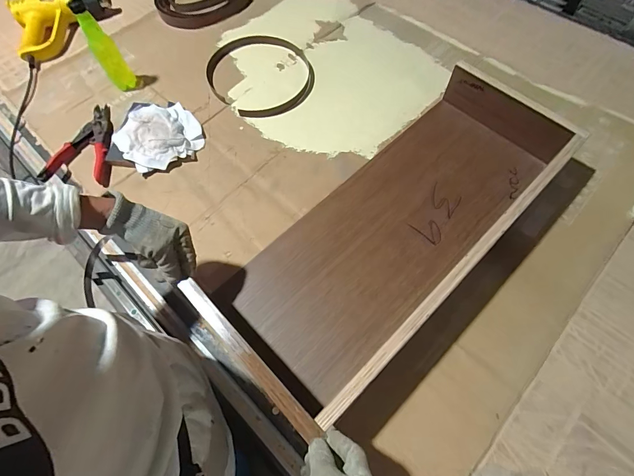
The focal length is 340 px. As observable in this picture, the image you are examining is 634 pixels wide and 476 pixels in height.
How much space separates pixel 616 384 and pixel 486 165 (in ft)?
1.404

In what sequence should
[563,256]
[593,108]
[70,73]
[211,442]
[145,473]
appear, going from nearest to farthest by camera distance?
[145,473]
[211,442]
[563,256]
[593,108]
[70,73]

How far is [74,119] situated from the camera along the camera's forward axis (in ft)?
2.657

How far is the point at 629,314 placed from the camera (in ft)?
1.916

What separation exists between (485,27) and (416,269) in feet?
2.430

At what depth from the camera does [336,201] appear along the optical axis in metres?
0.672

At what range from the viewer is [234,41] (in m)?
0.900

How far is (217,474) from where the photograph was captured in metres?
0.400

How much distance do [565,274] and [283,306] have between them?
518 millimetres

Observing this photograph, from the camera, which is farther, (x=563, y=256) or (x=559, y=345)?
(x=563, y=256)

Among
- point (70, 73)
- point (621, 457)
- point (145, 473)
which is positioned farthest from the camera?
point (70, 73)

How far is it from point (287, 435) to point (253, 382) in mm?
99

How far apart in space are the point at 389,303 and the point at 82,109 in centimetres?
85.2

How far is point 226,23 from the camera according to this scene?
3.150 feet

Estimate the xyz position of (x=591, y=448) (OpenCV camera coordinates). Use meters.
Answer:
(0.409, 0.314, 0.507)

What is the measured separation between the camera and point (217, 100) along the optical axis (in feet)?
2.724

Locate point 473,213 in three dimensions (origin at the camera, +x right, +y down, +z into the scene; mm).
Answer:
(303, -47, 656)

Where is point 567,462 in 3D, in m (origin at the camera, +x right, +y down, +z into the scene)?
(0.370, 0.331, 0.501)

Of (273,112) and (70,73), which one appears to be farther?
(70,73)

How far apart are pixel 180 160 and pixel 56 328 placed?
53.5 cm

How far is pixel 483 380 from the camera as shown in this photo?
1.793 ft

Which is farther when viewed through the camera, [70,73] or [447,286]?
[70,73]

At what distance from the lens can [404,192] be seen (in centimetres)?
67.7
